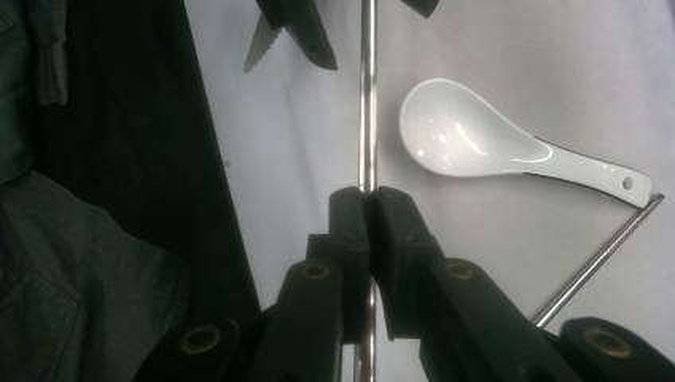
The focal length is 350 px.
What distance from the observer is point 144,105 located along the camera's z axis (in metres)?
0.225

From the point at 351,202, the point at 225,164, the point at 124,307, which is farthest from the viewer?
the point at 124,307

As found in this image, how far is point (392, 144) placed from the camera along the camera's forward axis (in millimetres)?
174

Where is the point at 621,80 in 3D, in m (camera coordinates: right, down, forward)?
(0.146, -0.057, 0.176)

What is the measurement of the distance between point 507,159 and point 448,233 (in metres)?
0.045

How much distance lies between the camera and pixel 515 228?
0.174m

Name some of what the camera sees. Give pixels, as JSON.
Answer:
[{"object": "slim metal chopstick", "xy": [366, 96]}]

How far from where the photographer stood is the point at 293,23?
3.91 inches

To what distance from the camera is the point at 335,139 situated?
0.173 m

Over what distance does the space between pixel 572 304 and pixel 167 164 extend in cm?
24.5

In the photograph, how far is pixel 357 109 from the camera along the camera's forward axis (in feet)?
0.570

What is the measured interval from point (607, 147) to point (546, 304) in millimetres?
86

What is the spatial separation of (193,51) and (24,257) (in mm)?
161

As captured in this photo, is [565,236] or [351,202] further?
[565,236]

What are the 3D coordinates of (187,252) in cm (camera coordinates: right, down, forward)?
(-10.0, 4.1, 23.0)

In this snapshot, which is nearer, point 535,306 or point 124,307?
point 535,306

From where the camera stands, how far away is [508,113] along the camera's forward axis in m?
0.175

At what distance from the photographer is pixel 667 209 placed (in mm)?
175
